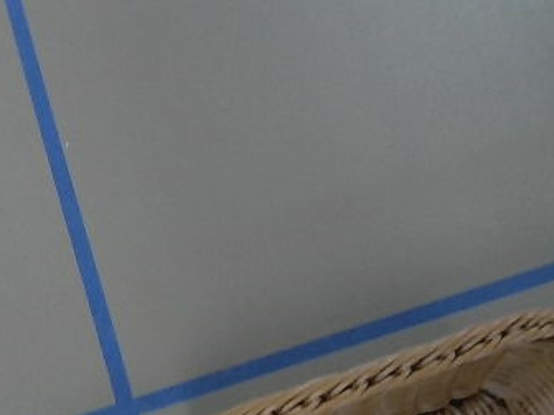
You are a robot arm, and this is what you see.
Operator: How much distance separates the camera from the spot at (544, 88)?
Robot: Around 19.5 inches
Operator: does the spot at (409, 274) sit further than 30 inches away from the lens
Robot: No
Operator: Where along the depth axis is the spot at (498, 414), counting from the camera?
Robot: Around 16.5 inches
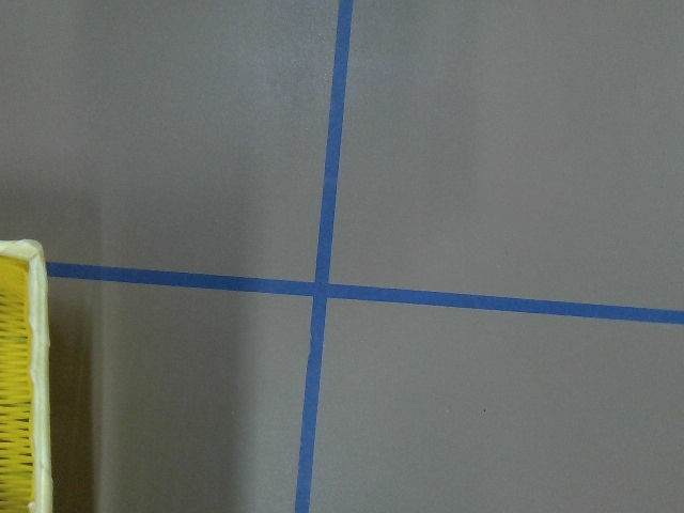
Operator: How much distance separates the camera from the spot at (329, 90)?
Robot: Around 14.1 inches
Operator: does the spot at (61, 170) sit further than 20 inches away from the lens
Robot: No
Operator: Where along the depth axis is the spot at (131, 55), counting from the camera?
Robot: Around 13.7 inches
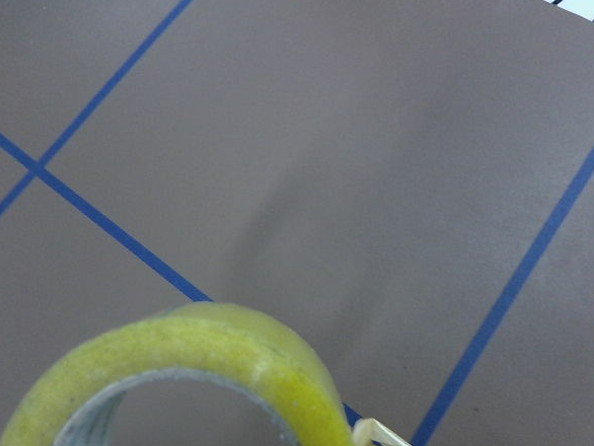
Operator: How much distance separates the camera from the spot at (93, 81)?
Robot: Around 18.0 inches
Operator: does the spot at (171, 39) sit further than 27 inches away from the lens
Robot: No
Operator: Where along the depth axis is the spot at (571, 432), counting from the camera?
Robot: Around 12.6 inches
